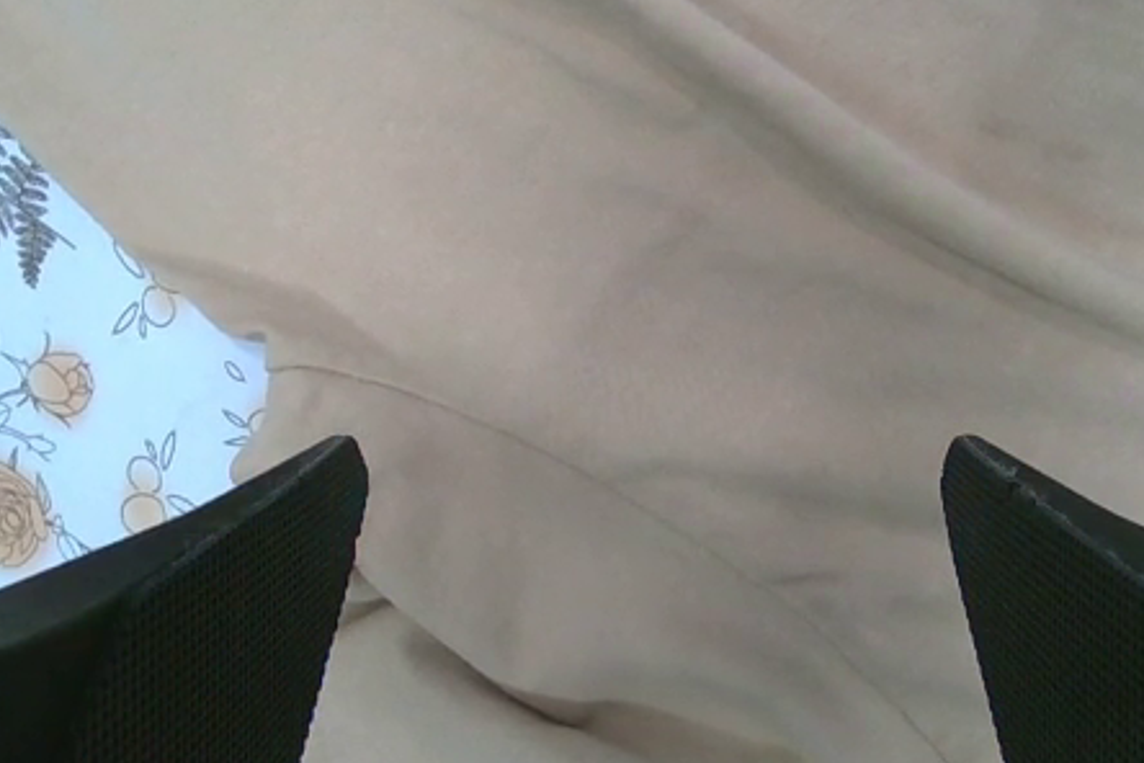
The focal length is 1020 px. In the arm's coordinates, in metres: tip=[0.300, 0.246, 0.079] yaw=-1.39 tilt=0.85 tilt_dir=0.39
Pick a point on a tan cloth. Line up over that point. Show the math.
Tan cloth: at (686, 112)
Spot straight below the gripper: (724, 410)
Offset right in the image ≈ -0.008 m
Offset up in the image ≈ 0.061 m
Image right, in the arm's axes = (cos(yaw), sin(yaw)) = (cos(-1.39), sin(-1.39)) = (0.180, -0.984)
Image up, in the arm's axes = (-sin(yaw), cos(yaw)) = (0.984, 0.180)
Move = offset right * image right + offset up * image up = -0.008 * (0.180, -0.984) + 0.061 * (0.984, 0.180) = (0.059, 0.019) m
New position = tip + move = (0.300, 0.246) + (0.059, 0.019) = (0.359, 0.265) m
Length of the move = sqrt(0.059^2 + 0.019^2) = 0.062 m
Lined up already (within 0.02 m)? 0.062 >= 0.02, so no
